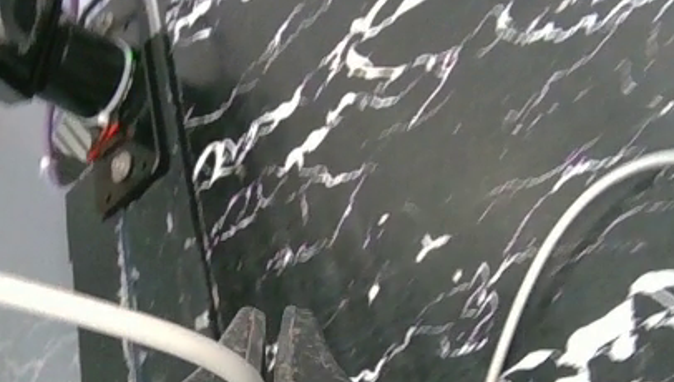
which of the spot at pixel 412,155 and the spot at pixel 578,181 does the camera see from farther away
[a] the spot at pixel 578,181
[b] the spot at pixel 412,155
[b] the spot at pixel 412,155
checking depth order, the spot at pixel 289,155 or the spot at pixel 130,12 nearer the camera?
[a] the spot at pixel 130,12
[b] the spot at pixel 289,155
[b] the spot at pixel 289,155
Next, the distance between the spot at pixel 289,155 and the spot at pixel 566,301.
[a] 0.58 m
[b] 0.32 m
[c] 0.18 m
[c] 0.18 m
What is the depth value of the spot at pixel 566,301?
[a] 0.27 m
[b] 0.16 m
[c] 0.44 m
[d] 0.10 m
[a] 0.27 m
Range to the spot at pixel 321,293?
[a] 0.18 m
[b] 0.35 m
[b] 0.35 m
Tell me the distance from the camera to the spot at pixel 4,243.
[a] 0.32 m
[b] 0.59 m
[b] 0.59 m
